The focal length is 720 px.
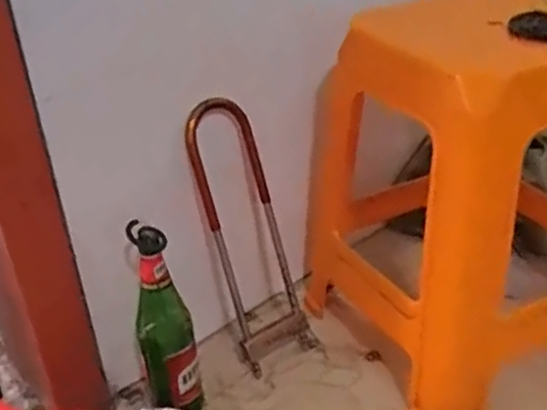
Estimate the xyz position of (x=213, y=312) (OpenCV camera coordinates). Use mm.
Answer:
(-89, 161, 1064)

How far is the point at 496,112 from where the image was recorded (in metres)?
0.735

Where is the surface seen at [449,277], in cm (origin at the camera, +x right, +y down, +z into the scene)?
(20.5, 8.5, 82.7)

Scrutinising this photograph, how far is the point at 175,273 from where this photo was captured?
1.004m

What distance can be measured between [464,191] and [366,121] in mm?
390

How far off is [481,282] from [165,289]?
14.93 inches

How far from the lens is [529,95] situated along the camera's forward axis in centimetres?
73.8

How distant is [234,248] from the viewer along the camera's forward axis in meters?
1.154

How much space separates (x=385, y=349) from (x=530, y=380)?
0.208m

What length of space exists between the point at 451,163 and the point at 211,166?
39.1 centimetres

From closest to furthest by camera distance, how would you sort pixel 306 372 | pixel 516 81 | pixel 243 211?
pixel 516 81
pixel 306 372
pixel 243 211

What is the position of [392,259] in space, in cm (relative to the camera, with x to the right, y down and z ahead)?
(19.8, 9.1, 118.7)

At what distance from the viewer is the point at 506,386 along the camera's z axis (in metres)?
1.004

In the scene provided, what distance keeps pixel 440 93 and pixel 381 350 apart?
423 mm

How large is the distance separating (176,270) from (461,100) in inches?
18.36

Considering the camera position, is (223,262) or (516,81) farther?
(223,262)

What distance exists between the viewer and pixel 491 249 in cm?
81.7

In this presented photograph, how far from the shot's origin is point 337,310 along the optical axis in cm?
107.1

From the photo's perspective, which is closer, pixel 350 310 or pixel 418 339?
pixel 418 339

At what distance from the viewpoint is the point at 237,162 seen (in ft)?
3.496

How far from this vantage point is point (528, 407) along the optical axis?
0.991m

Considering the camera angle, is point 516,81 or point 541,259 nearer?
point 516,81

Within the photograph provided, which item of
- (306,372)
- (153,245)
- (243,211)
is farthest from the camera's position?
(243,211)
